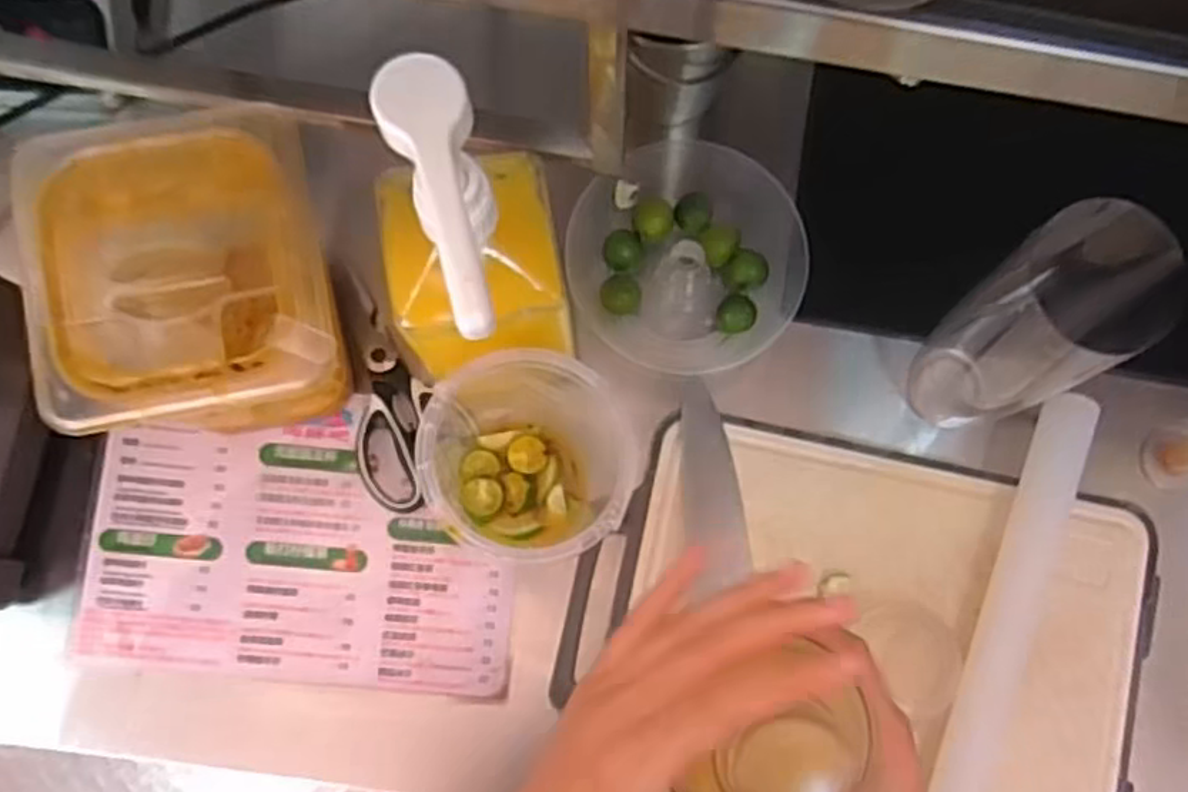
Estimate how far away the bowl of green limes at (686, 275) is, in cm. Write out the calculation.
Opposite edges: (564, 259), (809, 259)
Real size: about 18.0 cm
Apparent size = 809 - 564 = 245 px
Focal length: about 860 px
Depth = focal length * real size / apparent size = 860 * 18.0 / 245 = 63.2 cm
